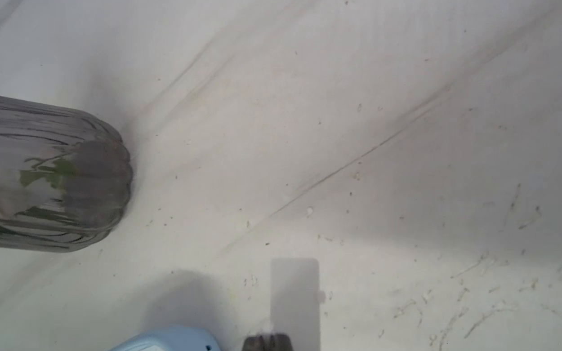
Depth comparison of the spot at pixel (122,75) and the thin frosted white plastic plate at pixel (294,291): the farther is the spot at pixel (122,75).
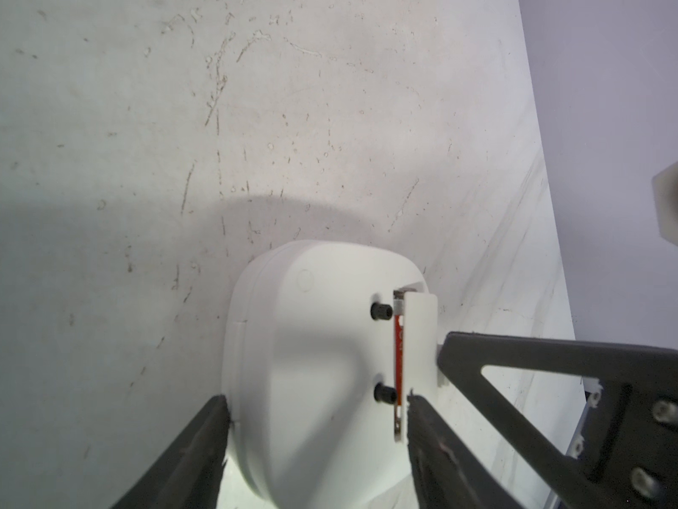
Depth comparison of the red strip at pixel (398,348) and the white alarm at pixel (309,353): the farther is the red strip.
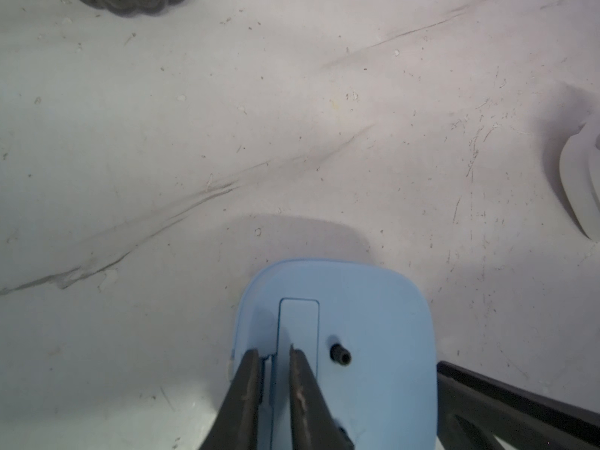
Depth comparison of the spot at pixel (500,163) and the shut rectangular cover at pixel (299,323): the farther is the spot at pixel (500,163).
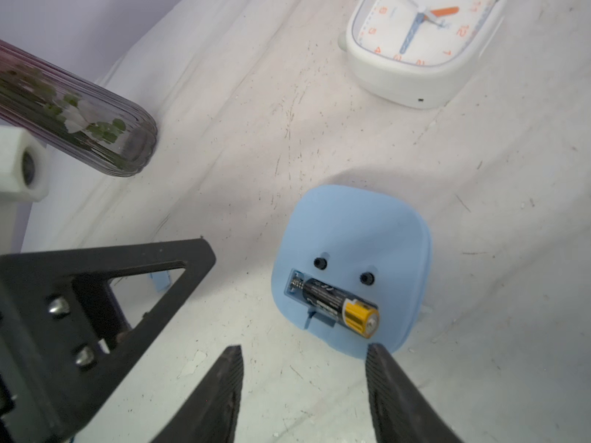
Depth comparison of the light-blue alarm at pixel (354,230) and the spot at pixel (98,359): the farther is the light-blue alarm at pixel (354,230).
